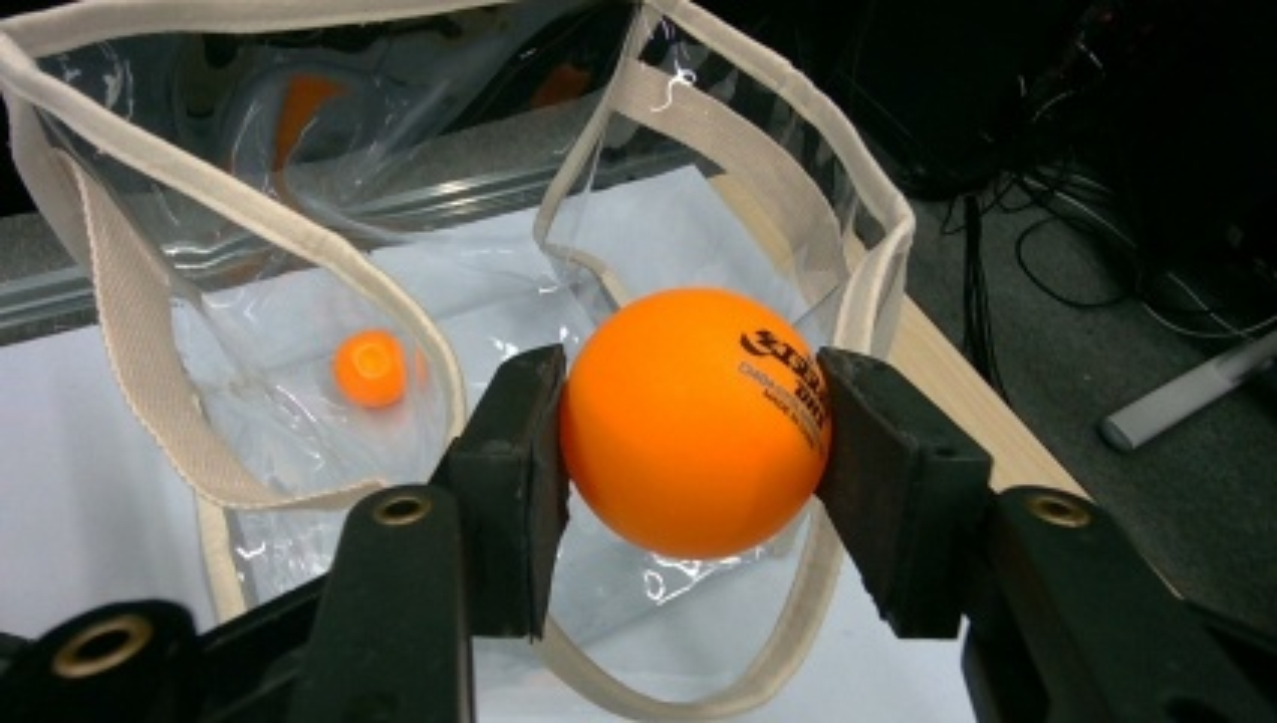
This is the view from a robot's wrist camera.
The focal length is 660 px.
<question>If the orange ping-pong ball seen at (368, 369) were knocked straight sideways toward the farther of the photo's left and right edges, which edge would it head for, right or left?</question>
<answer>right</answer>
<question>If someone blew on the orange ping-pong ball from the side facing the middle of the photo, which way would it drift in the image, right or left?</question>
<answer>left</answer>
